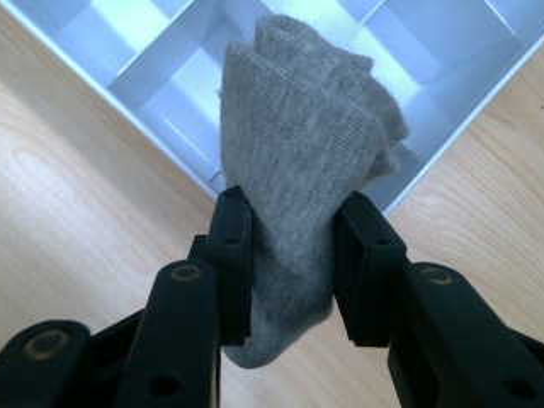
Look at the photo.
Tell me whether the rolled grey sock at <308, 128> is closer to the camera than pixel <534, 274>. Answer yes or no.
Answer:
yes
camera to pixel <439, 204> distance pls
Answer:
About 25 centimetres.
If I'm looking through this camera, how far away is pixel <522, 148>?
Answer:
About 25 centimetres from the camera.
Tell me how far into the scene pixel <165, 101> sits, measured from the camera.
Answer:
22 centimetres from the camera.
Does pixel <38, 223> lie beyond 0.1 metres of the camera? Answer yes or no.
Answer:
yes
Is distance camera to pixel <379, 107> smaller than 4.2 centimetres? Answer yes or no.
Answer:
no
